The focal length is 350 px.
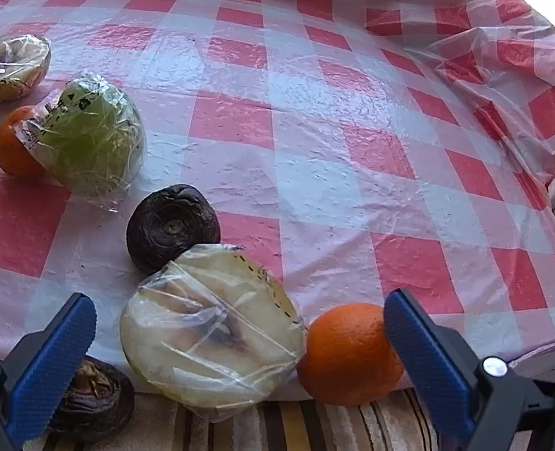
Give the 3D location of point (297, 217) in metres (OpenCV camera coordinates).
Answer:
(0.011, -0.005, 0.196)

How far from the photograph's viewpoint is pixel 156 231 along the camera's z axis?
0.468 feet

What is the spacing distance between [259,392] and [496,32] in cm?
48.8

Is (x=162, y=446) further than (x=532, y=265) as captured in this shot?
No

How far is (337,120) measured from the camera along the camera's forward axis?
273 millimetres

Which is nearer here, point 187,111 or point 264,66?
point 187,111

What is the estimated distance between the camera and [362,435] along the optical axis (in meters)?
0.136

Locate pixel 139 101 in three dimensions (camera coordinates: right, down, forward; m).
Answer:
(-0.096, -0.087, 0.221)

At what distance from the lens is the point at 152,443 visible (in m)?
0.102

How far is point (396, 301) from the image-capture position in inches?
4.26

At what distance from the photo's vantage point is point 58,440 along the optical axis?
0.282 feet

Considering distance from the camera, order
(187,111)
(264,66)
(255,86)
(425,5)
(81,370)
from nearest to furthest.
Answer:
(81,370) → (187,111) → (255,86) → (264,66) → (425,5)

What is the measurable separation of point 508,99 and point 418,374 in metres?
0.420

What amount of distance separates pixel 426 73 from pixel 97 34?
0.421 metres

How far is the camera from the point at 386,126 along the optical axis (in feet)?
0.956

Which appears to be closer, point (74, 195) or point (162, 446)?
point (162, 446)

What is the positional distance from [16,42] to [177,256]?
0.210m

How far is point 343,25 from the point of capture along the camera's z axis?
0.458m

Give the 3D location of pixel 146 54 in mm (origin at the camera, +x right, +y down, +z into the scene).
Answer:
(-112, -149, 263)

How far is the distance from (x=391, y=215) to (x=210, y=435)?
0.554 feet

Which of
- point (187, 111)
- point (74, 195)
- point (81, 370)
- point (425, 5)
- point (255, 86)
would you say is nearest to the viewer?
point (81, 370)

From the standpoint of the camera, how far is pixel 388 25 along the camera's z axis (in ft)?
1.520

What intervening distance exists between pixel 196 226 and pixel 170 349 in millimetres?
55
